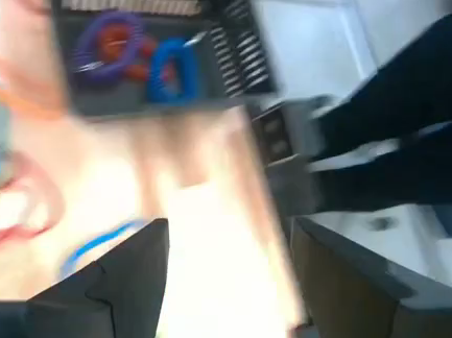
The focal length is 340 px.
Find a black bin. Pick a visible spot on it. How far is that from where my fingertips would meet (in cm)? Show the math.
Where the fingertips would meet: at (234, 231), depth ≈ 11.0 cm
Black bin: at (184, 8), depth ≈ 28.6 cm
Ahead = object depth - fingertip depth = 28.6 - 11.0 = 17.6 cm
Right of the fingertips ≈ -2.7 cm
Down from the fingertips ≈ -15.8 cm
Distance = sqrt(ahead^2 + right^2 + down^2) = sqrt(17.6^2 + (-2.7)^2 + (-15.8)^2) = 23.8 cm
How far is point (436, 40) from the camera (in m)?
0.622
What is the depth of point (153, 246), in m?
0.083
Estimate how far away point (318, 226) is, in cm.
9.8
